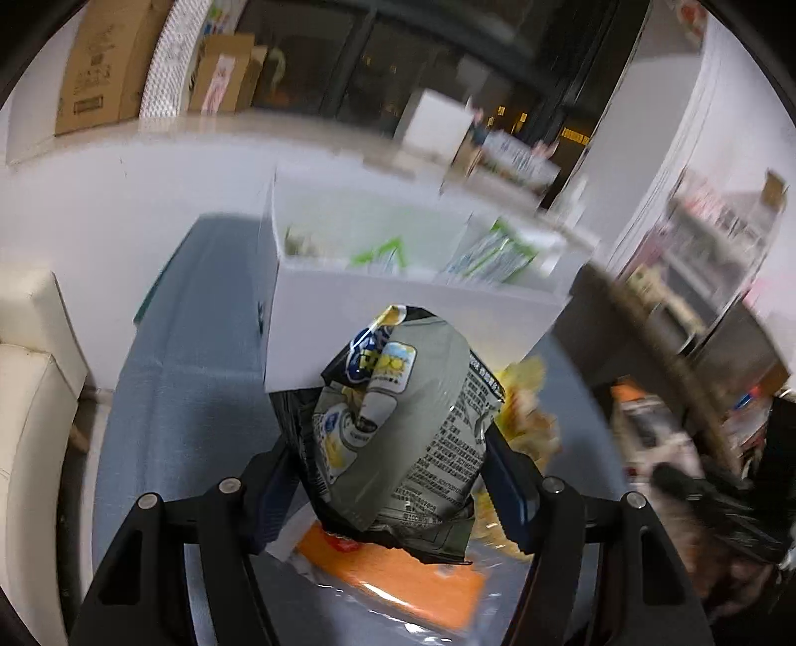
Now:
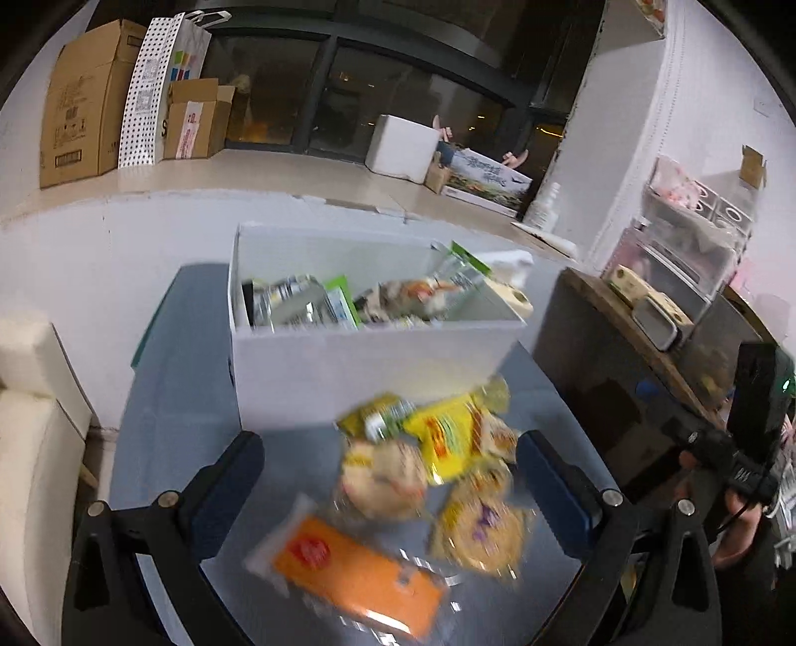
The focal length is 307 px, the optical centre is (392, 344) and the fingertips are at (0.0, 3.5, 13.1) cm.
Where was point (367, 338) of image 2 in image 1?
[421, 289]
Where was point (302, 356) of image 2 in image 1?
[351, 298]
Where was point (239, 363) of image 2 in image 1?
[282, 299]
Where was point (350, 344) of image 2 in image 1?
[407, 292]
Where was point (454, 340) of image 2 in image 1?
[503, 305]
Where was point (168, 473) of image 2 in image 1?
[173, 431]
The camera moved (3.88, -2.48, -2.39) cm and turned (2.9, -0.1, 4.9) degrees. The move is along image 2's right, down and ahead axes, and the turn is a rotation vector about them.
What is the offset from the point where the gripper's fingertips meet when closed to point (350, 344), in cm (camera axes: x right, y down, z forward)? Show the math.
Match in image 1: (407, 292)
Lens distortion: small
Without the rotation = (407, 292) rotated by (-2.9, 0.1, -4.9) degrees = (404, 307)
Shift in x = 404 - 350 = 54 px
Pixels from centre = 404 - 392 = 12 px
Depth = (focal length * move right - pixels from centre * move ahead) / shift = (307 * 3.88 - 12 * (-2.39)) / 54 = (1191.16 - (-28.68)) / 54 = 1219.84 / 54 = 22.6 cm
Right of the camera = (x - centre x) * depth / focal length = (350 - 392) * 22.6 / 307 = -3.1 cm
Down from the camera = (y - centre y) * depth / focal length = (344 - 344) * 22.6 / 307 = 0.0 cm
Offset = (right, down, depth) - fingertips = (-3.1, 0.0, 22.6) - (0.0, 3.5, 13.1) = (-3.1, -3.5, 9.5) cm
Between the fingers? no
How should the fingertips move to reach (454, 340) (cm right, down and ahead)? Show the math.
Match in image 1: (503, 305)
Lens distortion: too large to triangulate
Depth by eye ≈ 27.2 cm
Right of the camera = (x - centre x) * depth / focal length = (454 - 392) * 27.2 / 307 = 5.5 cm
Down from the camera = (y - centre y) * depth / focal length = (340 - 344) * 27.2 / 307 = -0.4 cm
Offset = (right, down, depth) - fingertips = (5.5, -0.4, 27.2) - (0.0, 3.5, 13.1) = (5.5, -3.9, 14.1) cm
Between the fingers? no
